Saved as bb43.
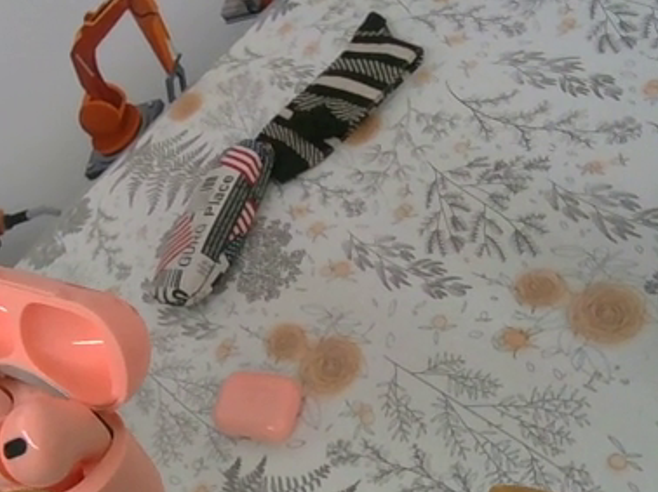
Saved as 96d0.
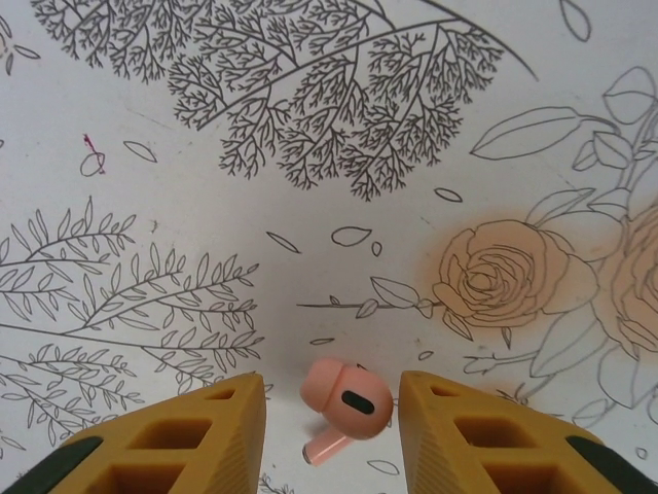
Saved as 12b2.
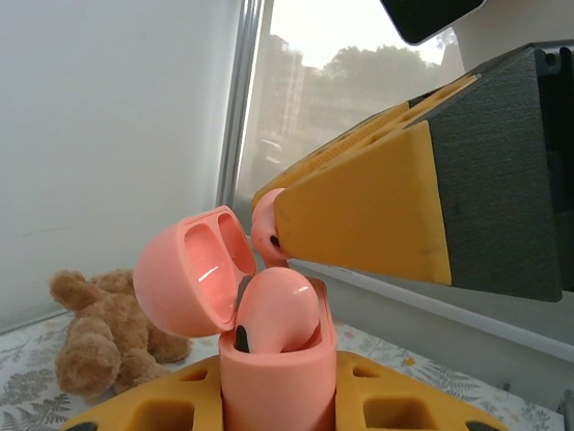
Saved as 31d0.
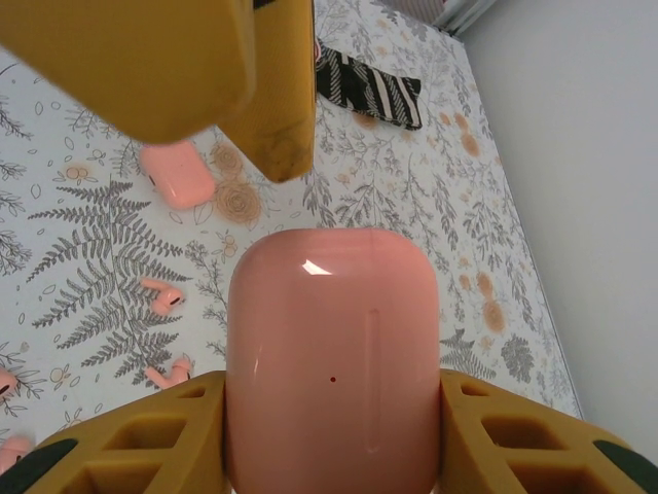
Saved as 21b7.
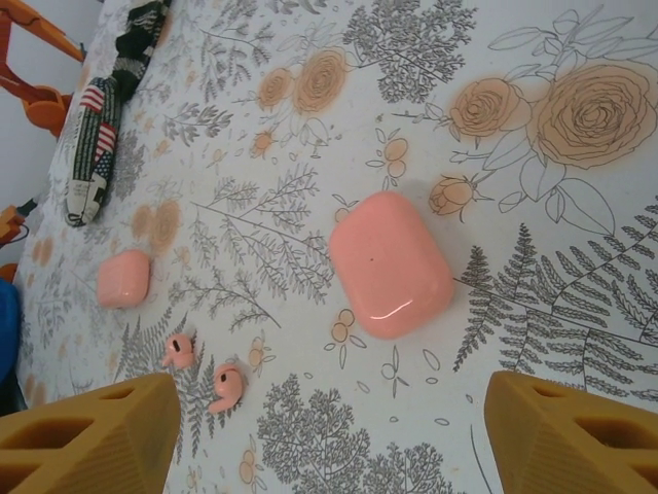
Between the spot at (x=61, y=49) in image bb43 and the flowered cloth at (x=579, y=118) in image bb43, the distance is 50.8 cm.
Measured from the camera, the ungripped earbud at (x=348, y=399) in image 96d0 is 9.3 cm away.
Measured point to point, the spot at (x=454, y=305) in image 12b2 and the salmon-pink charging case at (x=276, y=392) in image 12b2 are 80.7 cm apart.
